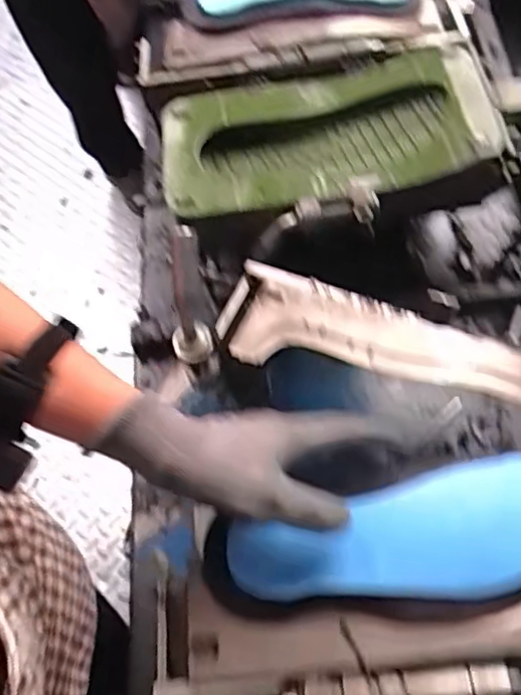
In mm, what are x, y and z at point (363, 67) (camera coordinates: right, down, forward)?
(114, -309, 719)

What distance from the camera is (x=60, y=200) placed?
5.867ft

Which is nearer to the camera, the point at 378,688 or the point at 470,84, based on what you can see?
the point at 378,688

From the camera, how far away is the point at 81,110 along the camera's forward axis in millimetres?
1601

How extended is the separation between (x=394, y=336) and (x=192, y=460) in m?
0.227

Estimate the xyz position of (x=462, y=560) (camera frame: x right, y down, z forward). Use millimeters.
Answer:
(140, 148, 453)

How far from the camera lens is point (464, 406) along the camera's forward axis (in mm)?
690

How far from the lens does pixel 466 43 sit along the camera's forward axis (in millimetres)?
708

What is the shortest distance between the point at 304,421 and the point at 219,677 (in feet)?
0.613

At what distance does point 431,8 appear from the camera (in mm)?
751

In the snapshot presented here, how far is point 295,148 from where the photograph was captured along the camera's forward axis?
0.709 m

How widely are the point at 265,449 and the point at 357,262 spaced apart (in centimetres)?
39.9

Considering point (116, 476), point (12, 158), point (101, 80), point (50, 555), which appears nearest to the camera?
point (50, 555)

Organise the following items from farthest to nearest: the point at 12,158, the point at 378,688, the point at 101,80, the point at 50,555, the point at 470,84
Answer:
the point at 12,158
the point at 101,80
the point at 470,84
the point at 50,555
the point at 378,688

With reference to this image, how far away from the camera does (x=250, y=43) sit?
29.14 inches

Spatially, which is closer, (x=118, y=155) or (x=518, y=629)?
(x=518, y=629)

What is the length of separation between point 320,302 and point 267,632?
0.278 m

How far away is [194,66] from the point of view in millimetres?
718

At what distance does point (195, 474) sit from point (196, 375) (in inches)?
9.23

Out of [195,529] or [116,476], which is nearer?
[195,529]

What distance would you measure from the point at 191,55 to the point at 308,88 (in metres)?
0.141

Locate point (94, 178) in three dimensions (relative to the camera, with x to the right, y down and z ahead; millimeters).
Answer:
(-449, -458, 1808)

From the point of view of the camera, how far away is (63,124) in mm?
1887
